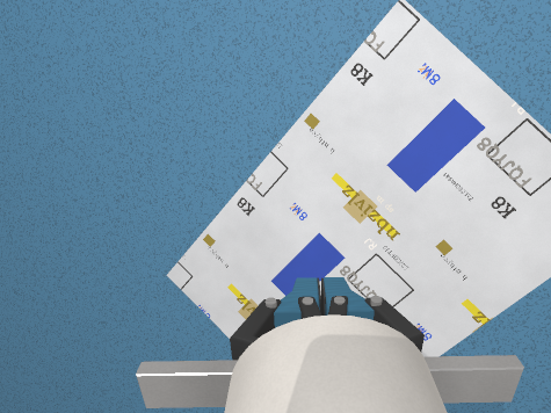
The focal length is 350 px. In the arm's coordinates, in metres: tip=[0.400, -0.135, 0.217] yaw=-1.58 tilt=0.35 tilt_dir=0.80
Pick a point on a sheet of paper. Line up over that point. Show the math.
Sheet of paper: at (400, 195)
Where the gripper would land: (348, 232)
Offset right in the image ≈ 0.039 m
Offset up in the image ≈ 0.030 m
Image right, in the arm's axes = (cos(yaw), sin(yaw)) = (cos(-1.58), sin(-1.58)) = (-0.009, -1.000)
Image up, in the arm's axes = (-sin(yaw), cos(yaw)) = (1.000, -0.009)
Move = offset right · image right + offset up · image up = 0.039 · (-0.009, -1.000) + 0.030 · (1.000, -0.009) = (0.030, -0.039) m
New position = tip + move = (0.400, -0.135) + (0.030, -0.039) = (0.430, -0.174) m
Distance to move = √(0.030² + (-0.039)²) = 0.049 m
Lined up before the move (within 0.02 m)? 0.049 ≥ 0.02, so no
